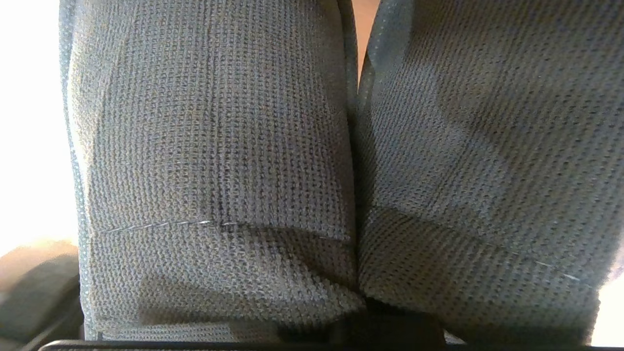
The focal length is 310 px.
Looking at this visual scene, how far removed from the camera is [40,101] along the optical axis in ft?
1.226

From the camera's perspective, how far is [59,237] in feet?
1.459

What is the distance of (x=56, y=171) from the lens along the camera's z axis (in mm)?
404

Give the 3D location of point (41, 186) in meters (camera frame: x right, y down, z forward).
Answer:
(-0.363, 0.013, 0.414)

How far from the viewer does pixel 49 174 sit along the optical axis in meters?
0.407

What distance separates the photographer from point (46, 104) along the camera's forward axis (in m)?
0.375

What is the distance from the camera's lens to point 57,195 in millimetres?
418

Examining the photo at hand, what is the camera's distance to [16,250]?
461 mm

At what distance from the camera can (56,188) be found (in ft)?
1.358

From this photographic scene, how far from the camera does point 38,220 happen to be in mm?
434
